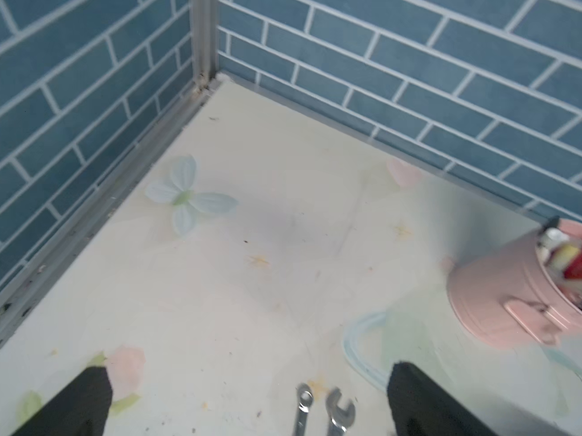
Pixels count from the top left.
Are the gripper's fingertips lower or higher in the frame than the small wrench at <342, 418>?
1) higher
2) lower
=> 1
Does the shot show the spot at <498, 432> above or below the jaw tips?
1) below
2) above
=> 1
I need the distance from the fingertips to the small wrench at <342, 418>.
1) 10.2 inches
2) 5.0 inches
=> 1
